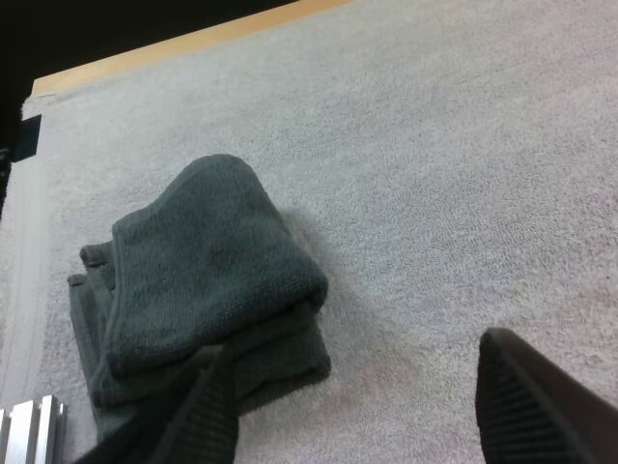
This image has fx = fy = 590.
3D dist the spot at (583, 177) to the spot at (153, 60) = 46 centimetres
lens-to-spot at (467, 157) distance = 44 centimetres
measured depth of the spot at (432, 358) = 34 centimetres
